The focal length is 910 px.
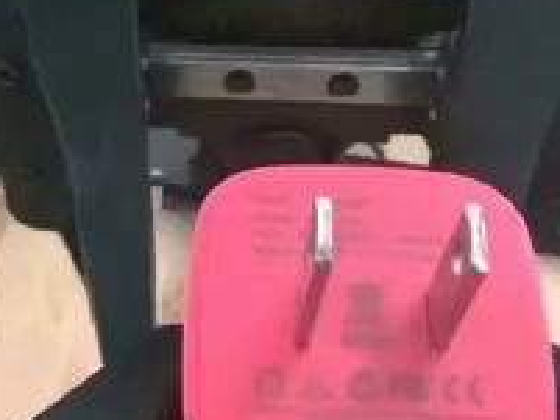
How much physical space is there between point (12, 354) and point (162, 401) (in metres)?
0.40

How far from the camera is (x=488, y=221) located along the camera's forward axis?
0.09 m

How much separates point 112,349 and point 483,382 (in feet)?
0.20

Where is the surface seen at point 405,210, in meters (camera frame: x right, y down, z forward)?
(0.013, 0.000, 0.092)

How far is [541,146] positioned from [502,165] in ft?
0.07

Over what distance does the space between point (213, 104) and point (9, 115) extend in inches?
1.56

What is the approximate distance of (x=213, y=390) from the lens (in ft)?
0.27

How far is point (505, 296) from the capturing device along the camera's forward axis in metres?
0.09

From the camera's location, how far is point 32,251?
1.769 ft

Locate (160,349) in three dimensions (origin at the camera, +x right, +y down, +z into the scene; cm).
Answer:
(-1.3, 1.5, 9.7)

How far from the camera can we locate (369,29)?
6.93 inches

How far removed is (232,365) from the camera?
8.3 cm

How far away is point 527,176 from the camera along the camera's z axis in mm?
147

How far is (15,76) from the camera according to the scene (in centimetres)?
15.7

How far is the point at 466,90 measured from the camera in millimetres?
151

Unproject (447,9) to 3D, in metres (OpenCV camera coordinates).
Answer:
(0.032, -0.038, 0.173)

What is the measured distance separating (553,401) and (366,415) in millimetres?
17
